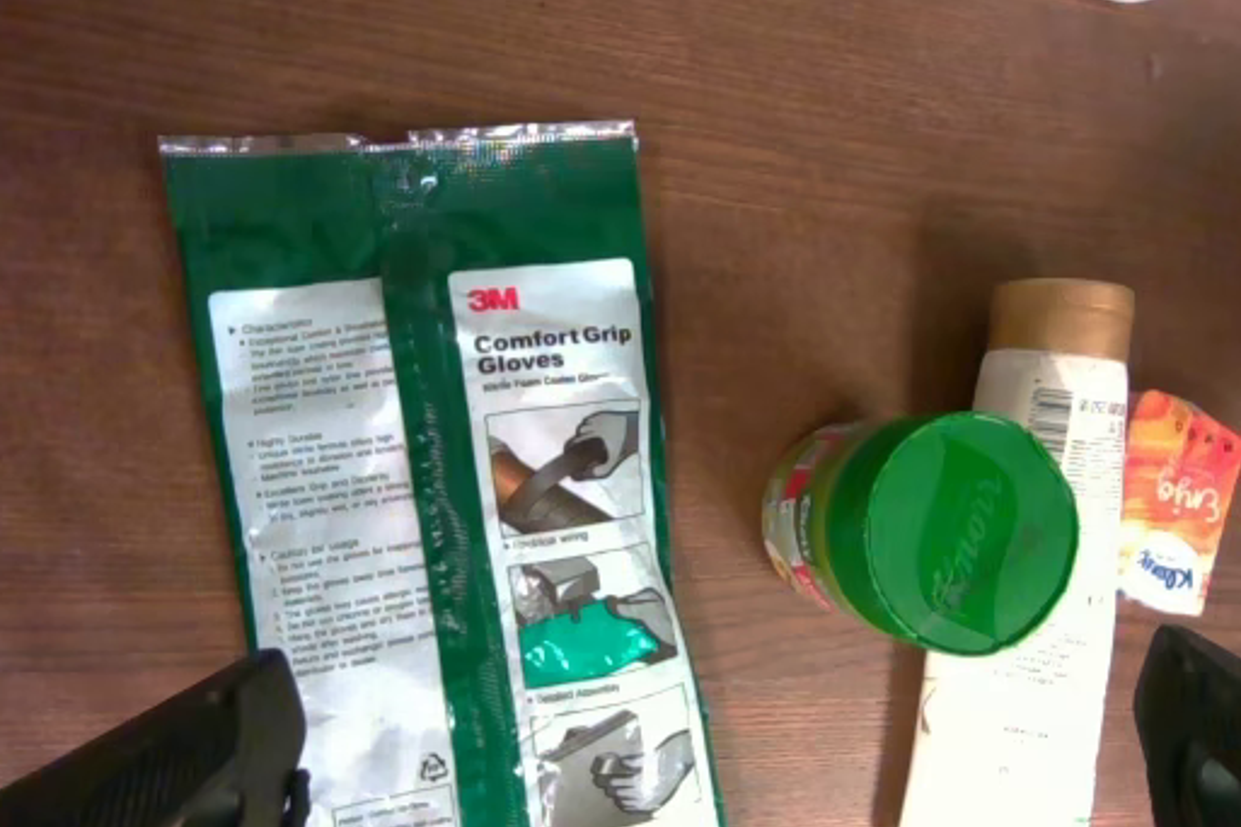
Q: From the camera's view, a person staring at the small orange sachet seen at (x=1186, y=455) hears 'look at the green-lidded jar'. Which way do they turn, left or right?
A: Left
Q: Which way do you tap the small orange sachet seen at (x=1186, y=455), right or left in this view, to open the gap between it and the green-lidded jar?
A: Right
